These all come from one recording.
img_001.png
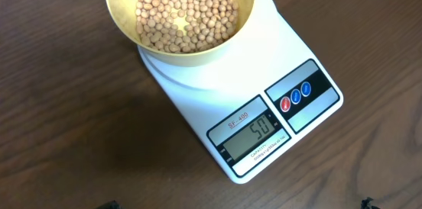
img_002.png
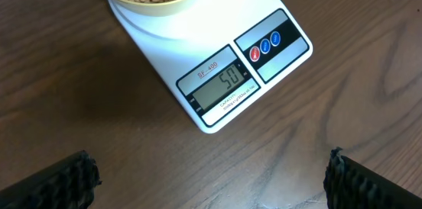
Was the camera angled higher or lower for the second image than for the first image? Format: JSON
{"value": "lower"}
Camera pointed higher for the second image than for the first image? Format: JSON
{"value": "no"}
